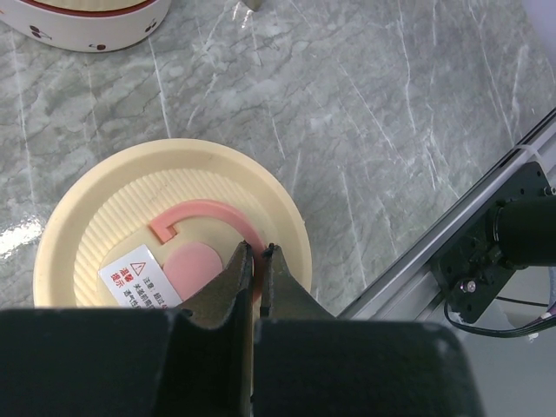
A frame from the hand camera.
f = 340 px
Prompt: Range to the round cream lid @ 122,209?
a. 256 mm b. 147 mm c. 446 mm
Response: b

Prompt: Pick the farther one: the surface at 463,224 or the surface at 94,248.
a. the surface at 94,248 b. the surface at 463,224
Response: b

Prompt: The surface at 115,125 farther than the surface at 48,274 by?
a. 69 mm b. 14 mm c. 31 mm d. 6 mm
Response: a

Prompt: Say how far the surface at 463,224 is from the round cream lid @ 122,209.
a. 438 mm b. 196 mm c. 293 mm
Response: c

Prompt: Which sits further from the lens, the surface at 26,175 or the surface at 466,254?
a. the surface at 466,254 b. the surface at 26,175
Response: a

